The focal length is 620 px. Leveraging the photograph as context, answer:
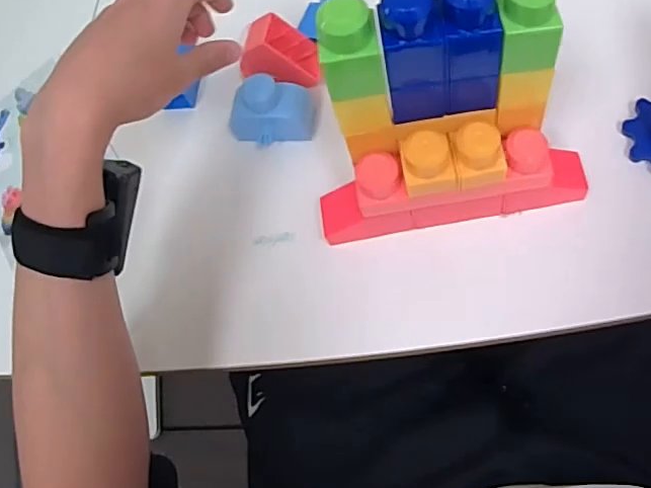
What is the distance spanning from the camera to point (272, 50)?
0.46 m

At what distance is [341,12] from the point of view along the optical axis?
294mm

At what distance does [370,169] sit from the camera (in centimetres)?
39.8

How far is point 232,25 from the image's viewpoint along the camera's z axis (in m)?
0.55

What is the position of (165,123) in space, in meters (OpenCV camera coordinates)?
(-0.143, -0.102, 0.530)

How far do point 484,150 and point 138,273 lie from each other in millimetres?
284

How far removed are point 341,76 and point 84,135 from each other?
0.469ft

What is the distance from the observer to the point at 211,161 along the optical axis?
1.685 feet

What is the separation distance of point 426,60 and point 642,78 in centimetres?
24.1

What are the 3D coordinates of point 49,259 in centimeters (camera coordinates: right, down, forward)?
(-15.3, 1.1, 31.7)

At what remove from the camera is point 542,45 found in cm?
30.6

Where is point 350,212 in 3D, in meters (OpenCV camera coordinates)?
(0.018, -0.022, 0.442)

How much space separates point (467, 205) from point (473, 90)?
0.329ft

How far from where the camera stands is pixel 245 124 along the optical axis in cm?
47.5

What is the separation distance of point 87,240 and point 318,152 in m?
0.23

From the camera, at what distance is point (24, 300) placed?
0.33 meters

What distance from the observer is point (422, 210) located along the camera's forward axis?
42.1cm

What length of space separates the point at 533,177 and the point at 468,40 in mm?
122
